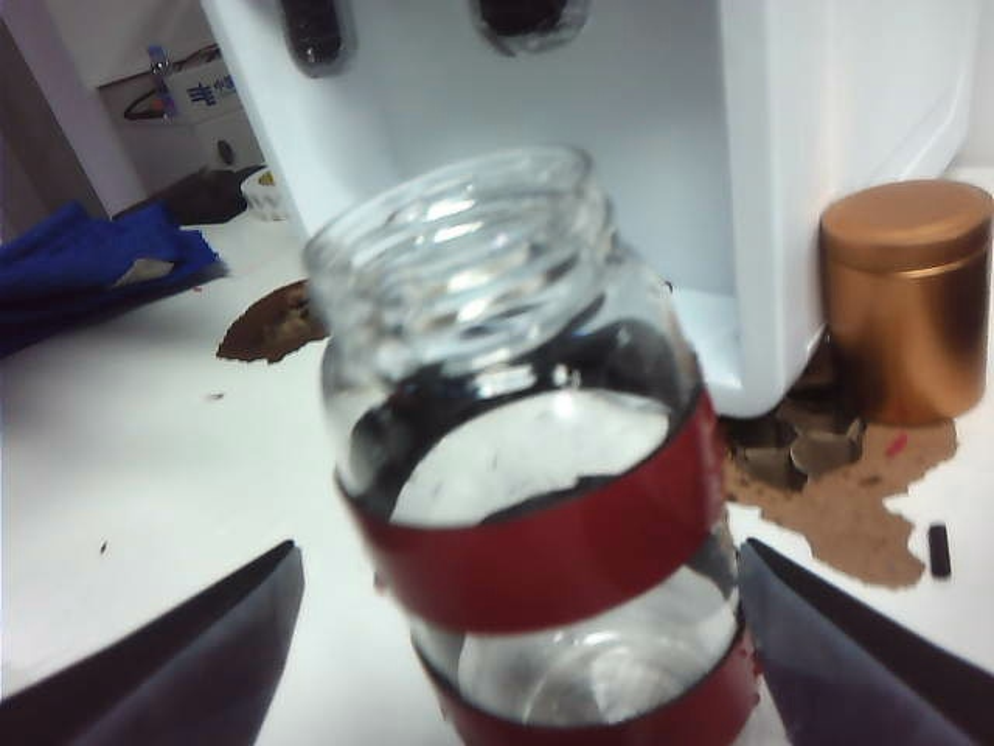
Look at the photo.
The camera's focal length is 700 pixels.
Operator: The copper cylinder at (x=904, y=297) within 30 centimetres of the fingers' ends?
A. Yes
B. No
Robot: A. Yes
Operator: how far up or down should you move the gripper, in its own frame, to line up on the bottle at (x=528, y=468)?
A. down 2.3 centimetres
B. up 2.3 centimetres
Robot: B. up 2.3 centimetres
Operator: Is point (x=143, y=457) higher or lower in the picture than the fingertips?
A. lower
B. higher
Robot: B. higher
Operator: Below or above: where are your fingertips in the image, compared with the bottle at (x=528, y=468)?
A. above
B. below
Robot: B. below
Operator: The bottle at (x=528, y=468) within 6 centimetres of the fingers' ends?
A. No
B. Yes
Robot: B. Yes
